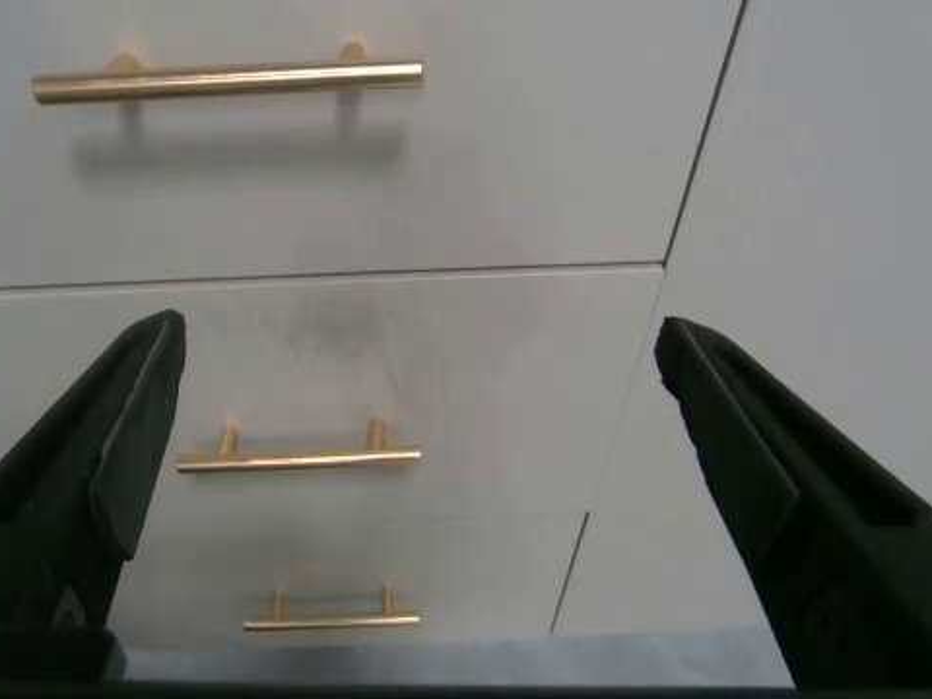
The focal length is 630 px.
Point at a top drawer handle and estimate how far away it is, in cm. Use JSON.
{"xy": [228, 82], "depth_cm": 21.2}
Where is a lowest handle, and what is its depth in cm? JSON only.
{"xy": [334, 620], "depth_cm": 54.0}
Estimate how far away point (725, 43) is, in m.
0.232
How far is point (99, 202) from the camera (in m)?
0.270
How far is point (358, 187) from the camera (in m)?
0.269
